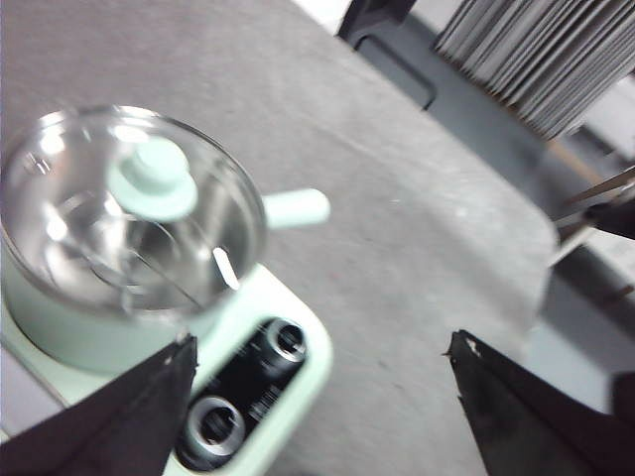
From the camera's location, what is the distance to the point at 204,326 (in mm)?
312

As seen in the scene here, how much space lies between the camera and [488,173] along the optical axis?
0.825m

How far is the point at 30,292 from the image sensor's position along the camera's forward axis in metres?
0.246

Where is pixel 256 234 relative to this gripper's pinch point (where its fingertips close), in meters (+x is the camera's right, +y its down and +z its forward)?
(-0.049, -0.032, 0.195)

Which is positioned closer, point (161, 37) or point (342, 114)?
point (161, 37)

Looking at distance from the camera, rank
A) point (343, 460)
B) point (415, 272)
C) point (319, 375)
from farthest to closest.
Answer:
point (415, 272)
point (343, 460)
point (319, 375)

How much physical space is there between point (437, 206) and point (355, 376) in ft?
1.085

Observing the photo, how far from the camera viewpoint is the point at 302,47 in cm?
77.2

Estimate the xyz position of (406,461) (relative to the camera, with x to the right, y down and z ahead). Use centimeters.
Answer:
(7.6, 21.0, 42.4)

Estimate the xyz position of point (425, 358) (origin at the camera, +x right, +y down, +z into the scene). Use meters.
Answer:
(0.113, 0.135, 0.508)

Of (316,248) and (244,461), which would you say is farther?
(316,248)

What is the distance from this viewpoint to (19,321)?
0.888ft

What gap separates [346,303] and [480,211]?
35.1cm

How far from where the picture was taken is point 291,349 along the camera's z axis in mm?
354

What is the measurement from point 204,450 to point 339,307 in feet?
0.762

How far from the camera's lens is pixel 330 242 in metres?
0.543

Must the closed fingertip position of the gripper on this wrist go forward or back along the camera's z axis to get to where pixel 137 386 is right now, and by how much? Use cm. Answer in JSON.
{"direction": "back", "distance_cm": 3.1}

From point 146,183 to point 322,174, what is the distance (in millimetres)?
368

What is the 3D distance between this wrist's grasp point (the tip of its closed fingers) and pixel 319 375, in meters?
0.265

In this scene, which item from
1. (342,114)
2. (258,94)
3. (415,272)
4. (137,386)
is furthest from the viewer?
(342,114)

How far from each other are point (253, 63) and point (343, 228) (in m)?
0.301

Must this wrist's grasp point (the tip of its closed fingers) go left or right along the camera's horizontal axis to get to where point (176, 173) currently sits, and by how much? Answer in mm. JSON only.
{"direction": "left", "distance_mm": 87}

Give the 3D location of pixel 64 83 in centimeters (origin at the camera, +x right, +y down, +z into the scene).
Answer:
(-28.1, -16.8, 49.0)

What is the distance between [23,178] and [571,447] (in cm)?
29.2

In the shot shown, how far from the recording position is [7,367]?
25.0 cm

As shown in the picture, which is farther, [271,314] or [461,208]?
[461,208]

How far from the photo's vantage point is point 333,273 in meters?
0.518
